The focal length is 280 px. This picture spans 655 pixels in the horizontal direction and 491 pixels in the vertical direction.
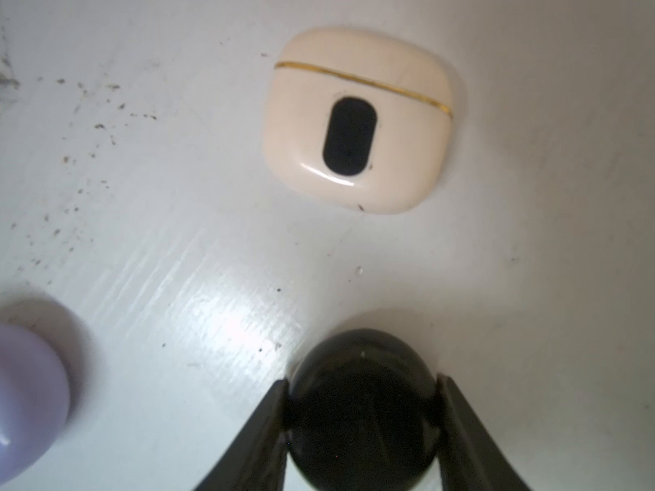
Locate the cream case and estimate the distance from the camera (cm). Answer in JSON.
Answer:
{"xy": [357, 119], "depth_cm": 7.1}

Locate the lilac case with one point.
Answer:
(4, 399)

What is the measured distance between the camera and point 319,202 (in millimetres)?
95

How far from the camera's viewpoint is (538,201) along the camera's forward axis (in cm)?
8.7

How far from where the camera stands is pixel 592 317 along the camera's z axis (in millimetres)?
87

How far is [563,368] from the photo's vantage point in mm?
90

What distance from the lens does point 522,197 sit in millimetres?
87

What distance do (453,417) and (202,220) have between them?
0.096 metres

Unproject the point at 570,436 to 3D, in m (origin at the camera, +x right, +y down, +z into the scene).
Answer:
(0.088, 0.065, 0.092)

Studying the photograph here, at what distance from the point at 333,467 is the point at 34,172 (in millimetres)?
133

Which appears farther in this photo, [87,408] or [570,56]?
[87,408]

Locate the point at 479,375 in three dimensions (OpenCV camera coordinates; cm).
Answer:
(5.5, 4.4, 9.4)

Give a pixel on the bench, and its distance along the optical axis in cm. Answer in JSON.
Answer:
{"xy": [596, 276], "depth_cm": 8.6}

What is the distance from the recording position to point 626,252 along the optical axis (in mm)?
84

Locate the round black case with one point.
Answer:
(362,408)

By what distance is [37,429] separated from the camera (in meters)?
0.098

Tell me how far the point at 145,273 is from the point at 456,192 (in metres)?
0.111

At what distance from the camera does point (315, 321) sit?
99 millimetres

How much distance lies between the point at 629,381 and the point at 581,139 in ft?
0.272

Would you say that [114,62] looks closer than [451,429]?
No
